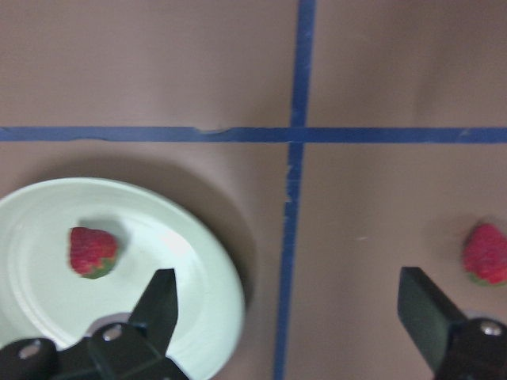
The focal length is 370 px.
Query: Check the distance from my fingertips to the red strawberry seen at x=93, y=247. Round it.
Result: That's about 14 cm.
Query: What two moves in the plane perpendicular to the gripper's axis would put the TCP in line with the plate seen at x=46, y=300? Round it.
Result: It's 18 cm to the left and 7 cm down.
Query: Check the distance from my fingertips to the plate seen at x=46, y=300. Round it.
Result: That's about 22 cm.
